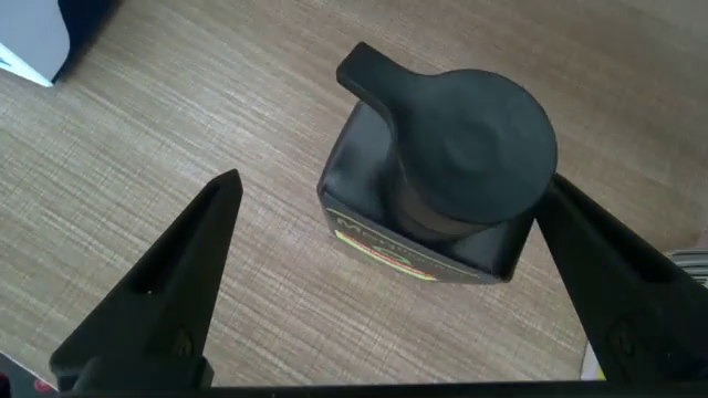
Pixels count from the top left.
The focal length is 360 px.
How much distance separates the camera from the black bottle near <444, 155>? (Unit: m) Roughly 0.066 meters.
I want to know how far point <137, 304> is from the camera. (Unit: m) Looks like 0.070 meters.
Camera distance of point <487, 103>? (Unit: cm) Somewhere near 6.7 centimeters.
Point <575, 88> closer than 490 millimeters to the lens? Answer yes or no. yes
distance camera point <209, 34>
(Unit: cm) I'd estimate 21.5 centimeters.
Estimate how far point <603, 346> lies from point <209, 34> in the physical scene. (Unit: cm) About 23.7 centimeters, straight-line.
